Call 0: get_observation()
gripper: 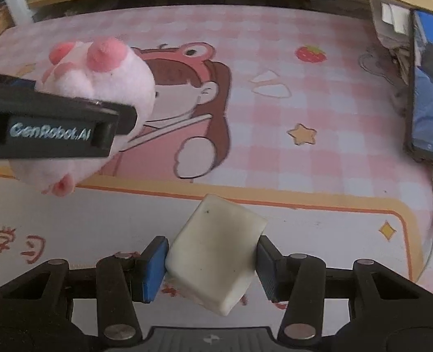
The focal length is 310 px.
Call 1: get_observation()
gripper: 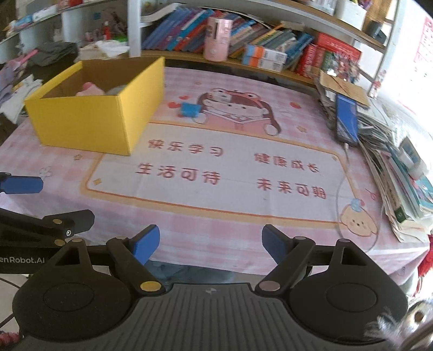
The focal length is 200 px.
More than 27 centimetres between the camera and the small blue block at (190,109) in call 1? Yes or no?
yes
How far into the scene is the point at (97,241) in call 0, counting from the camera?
about 21.8 centimetres
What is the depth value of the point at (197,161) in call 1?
about 34.4 centimetres
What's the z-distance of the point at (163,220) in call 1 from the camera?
about 26.6 centimetres
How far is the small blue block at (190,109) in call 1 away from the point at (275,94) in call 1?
about 31.1 centimetres
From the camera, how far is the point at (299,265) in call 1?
about 6.7 centimetres
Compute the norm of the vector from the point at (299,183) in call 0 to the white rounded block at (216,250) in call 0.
about 12.4 centimetres
